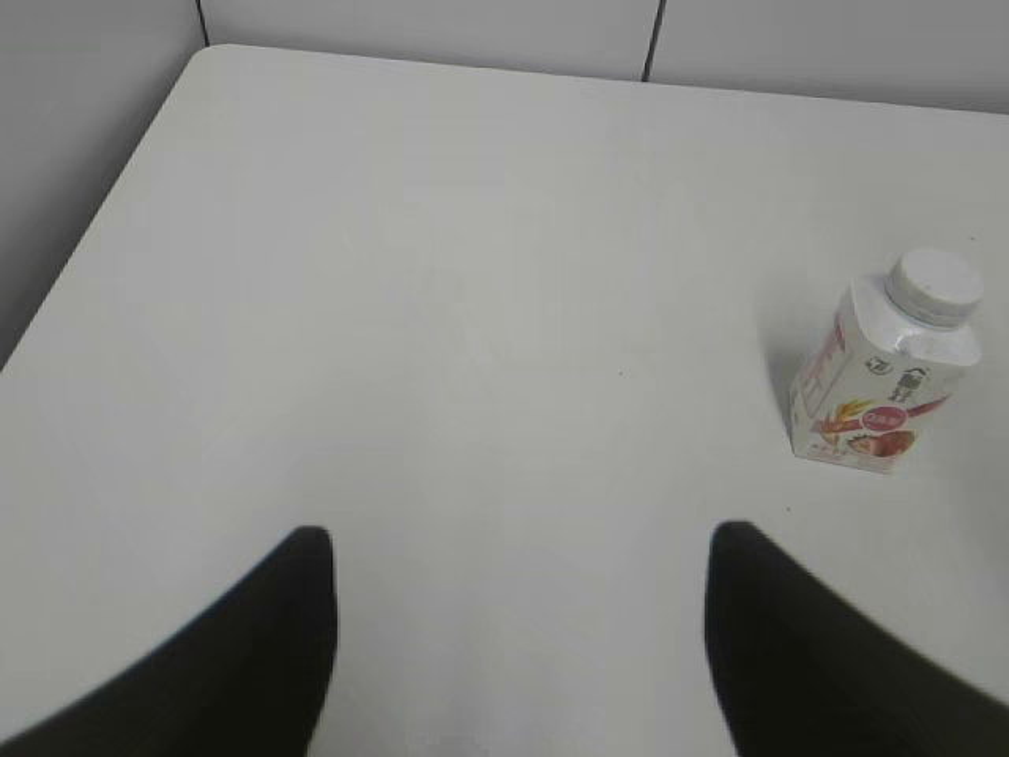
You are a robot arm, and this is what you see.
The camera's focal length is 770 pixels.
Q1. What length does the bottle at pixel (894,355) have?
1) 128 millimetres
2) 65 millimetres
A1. 1)

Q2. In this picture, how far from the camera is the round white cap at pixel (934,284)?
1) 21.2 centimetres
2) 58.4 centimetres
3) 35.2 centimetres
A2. 3)

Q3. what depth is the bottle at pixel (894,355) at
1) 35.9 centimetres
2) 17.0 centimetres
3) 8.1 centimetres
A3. 1)

